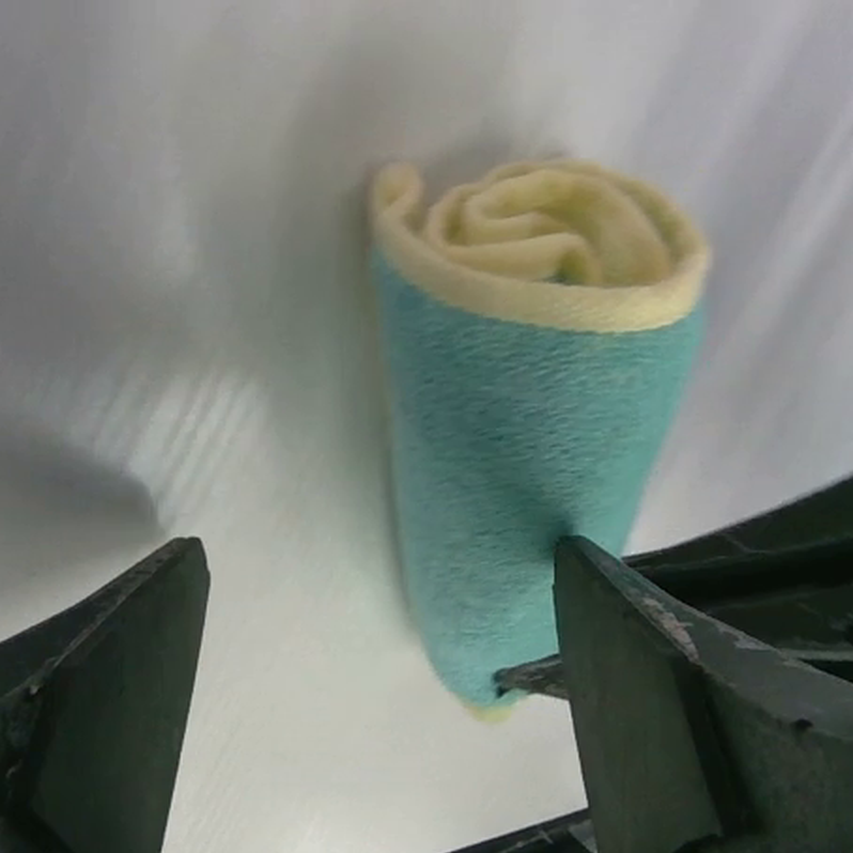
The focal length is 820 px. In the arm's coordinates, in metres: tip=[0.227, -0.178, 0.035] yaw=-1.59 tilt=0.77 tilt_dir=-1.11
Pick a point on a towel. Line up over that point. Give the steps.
Towel: pixel (500, 327)
Where the gripper would land: (282, 485)
Error right in the picture ≈ 0.019 m
Error up in the picture ≈ 0.042 m
Picture right, in the arm's axes = (cos(yaw), sin(yaw)) = (cos(-1.59), sin(-1.59)) = (-0.019, -1.000)
Picture up, in the arm's axes = (-sin(yaw), cos(yaw)) = (1.000, -0.019)
Move = error right · picture right + error up · picture up = 0.019 · (-0.019, -1.000) + 0.042 · (1.000, -0.019) = (0.042, -0.020) m
New position = tip + move = (0.227, -0.178) + (0.042, -0.020) = (0.269, -0.198) m
Length of the move = √(0.042² + (-0.020)²) = 0.047 m
Lined up before the move (within 0.02 m)? 0.047 ≥ 0.02, so no
